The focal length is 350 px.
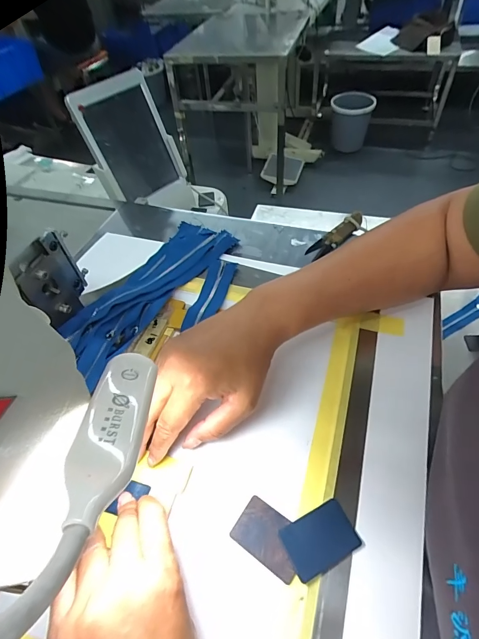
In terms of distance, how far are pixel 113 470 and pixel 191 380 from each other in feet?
0.374

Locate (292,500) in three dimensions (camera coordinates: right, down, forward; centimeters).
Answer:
(4.1, 14.2, 27.8)

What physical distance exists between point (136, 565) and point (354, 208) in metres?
2.239

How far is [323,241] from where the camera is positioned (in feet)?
1.490

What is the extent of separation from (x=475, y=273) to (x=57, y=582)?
373 millimetres

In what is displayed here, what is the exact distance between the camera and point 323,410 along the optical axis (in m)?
0.322

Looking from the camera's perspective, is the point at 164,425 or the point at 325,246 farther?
the point at 325,246

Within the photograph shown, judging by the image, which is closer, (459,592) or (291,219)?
(459,592)

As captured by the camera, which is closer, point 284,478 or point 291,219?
point 284,478

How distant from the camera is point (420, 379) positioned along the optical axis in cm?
33.1

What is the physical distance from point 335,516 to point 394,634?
7.1 centimetres

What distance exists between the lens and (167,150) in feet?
2.267

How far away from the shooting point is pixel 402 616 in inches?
9.01

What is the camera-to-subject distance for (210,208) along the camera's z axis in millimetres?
743

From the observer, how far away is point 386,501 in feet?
0.885

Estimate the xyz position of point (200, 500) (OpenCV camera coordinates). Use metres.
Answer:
(-0.031, 0.143, 0.279)

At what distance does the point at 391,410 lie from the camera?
315 mm

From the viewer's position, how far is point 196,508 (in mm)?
274

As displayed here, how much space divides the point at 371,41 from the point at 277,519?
266.5 centimetres

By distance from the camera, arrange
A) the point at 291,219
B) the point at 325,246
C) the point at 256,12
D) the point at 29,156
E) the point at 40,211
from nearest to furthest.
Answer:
1. the point at 325,246
2. the point at 40,211
3. the point at 291,219
4. the point at 29,156
5. the point at 256,12

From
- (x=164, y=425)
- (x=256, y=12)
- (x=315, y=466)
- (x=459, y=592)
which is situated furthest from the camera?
(x=256, y=12)

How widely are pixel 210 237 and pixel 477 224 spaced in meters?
0.301

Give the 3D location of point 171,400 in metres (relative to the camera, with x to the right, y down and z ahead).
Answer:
(-0.050, 0.060, 0.263)
